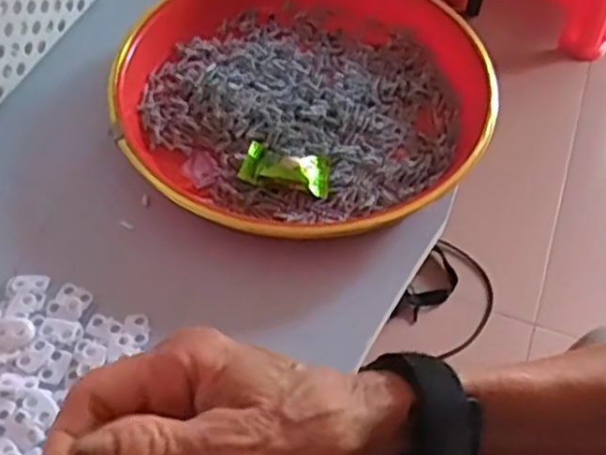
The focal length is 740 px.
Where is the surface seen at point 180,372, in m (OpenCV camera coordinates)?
(-0.048, 0.056, 0.285)

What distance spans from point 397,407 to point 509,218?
1806 mm

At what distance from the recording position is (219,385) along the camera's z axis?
11.12 inches

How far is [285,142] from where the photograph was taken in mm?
438

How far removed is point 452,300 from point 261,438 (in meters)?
0.993

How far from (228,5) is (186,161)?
0.135 metres

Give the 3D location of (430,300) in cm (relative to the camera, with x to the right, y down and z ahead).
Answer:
(21.2, 12.2, 123.3)

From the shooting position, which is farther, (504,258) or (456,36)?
(504,258)

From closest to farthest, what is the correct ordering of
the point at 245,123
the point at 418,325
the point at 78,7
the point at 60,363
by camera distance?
1. the point at 60,363
2. the point at 245,123
3. the point at 78,7
4. the point at 418,325

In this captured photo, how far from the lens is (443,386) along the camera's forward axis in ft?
0.996

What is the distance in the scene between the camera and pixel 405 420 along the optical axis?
0.973 feet

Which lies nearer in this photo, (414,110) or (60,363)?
(60,363)

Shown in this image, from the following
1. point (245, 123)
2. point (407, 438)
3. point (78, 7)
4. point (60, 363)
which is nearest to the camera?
point (407, 438)

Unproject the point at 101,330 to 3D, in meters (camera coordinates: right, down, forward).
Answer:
(-0.102, 0.052, 0.371)

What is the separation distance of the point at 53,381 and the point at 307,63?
0.826 ft

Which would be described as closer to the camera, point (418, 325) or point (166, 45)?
point (166, 45)

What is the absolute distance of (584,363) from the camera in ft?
1.091

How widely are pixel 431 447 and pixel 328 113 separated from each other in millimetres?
223

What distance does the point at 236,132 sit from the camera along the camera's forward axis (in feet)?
1.453

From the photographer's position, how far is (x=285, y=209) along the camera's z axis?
1.357ft

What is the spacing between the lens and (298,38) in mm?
497

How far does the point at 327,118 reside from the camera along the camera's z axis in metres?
0.449
